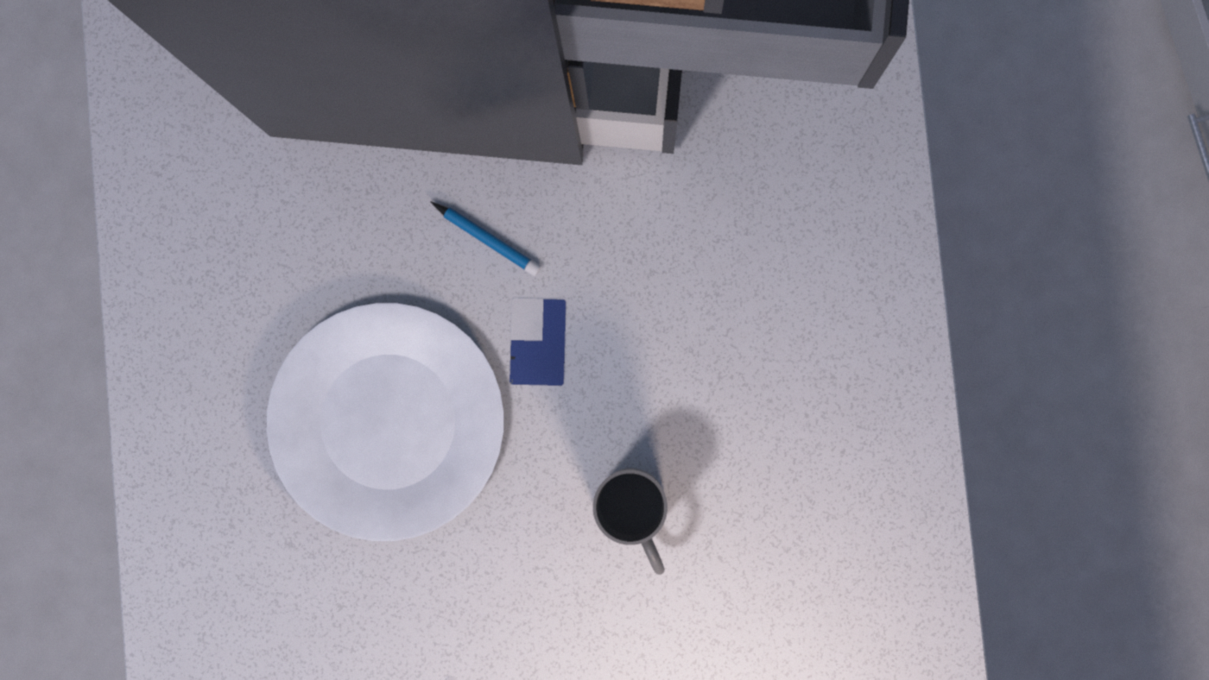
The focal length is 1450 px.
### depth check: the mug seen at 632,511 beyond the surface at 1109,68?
No

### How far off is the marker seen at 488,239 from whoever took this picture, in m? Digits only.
1.43

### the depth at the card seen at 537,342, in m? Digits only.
1.44

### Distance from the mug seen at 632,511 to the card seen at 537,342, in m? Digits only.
0.19

